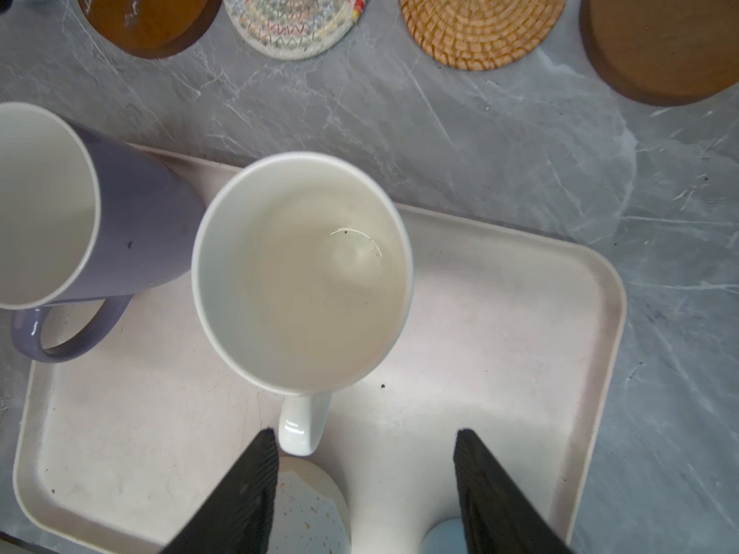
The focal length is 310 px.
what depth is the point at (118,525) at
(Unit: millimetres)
239mm.

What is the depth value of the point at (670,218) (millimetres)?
192mm.

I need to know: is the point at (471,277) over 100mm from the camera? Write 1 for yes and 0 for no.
1

